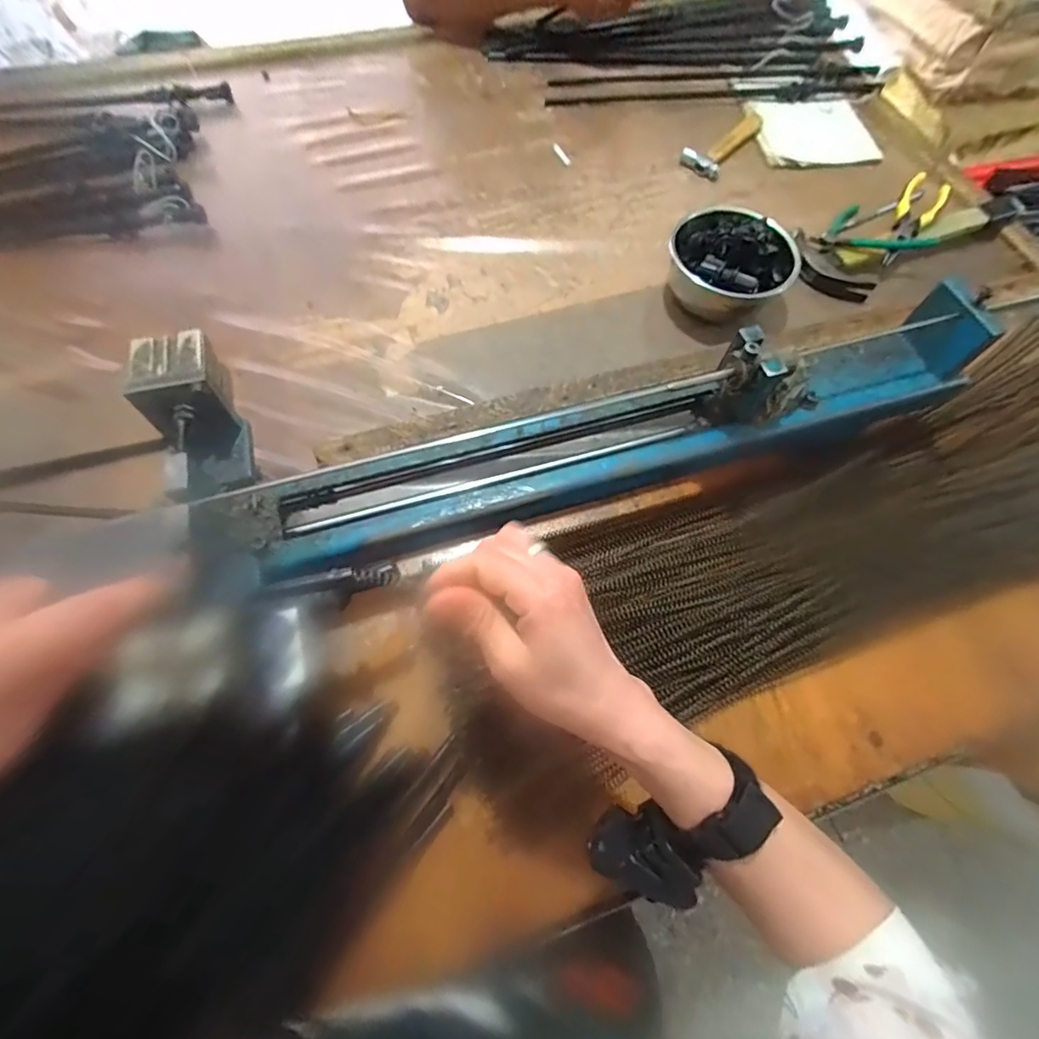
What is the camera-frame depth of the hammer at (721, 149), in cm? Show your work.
Edges: (753, 112), (696, 175)
Physical size across the view ≈ 12.7 cm
Size in pixels = sqrt((753 - 696)^2 + (175 - 112)^2) = 85 px
Focal length ≈ 500 px
Distance = focal length * physical size / size in pixels = 500 * 12.7 / 85 = 74.7 cm
